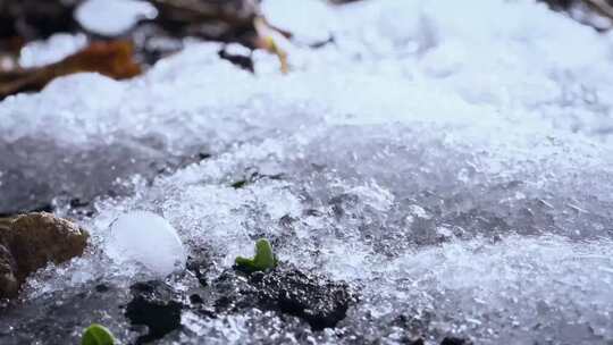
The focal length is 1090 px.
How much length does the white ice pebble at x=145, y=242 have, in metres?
0.020 m

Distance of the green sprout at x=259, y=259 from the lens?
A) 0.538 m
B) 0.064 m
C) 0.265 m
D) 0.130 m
C

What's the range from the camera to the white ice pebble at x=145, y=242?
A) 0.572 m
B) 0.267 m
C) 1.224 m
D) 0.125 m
B

